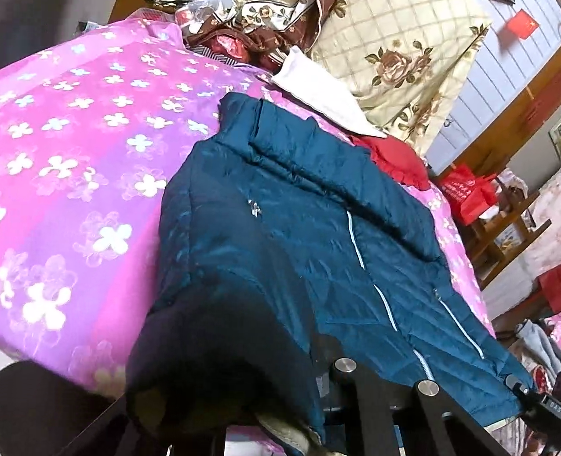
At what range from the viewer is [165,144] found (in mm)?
355

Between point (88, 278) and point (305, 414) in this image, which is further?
point (88, 278)

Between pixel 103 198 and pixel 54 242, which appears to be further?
pixel 103 198

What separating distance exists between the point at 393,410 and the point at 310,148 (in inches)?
15.54

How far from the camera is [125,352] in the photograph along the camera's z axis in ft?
0.575

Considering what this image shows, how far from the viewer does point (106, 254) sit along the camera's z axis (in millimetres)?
216

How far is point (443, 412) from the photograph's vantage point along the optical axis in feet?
0.166

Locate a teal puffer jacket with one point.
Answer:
(287, 243)

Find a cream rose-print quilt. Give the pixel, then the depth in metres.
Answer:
(401, 36), 0.867 metres

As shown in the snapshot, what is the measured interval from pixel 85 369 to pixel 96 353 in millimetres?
17

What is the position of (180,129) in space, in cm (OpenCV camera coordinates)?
(-15.9, -16.1, 39.6)

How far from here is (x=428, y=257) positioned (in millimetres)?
460

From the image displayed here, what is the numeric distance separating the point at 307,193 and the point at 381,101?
98.8 centimetres

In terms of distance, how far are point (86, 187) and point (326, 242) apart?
11.82 inches

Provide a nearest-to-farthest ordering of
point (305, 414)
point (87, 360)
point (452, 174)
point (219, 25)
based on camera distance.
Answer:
point (305, 414)
point (87, 360)
point (219, 25)
point (452, 174)

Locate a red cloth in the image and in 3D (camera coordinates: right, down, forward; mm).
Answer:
(397, 160), at (393, -235, 839)

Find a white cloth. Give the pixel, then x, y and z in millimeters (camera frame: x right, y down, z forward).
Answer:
(322, 93), at (137, -446, 813)

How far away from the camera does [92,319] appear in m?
0.175

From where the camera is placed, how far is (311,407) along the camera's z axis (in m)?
0.057

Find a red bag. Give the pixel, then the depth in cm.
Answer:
(468, 191), 125.7 cm

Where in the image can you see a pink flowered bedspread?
(45,173)

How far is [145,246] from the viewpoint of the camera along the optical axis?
247 mm

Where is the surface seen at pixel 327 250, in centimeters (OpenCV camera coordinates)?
(5.7, 2.8, 32.7)
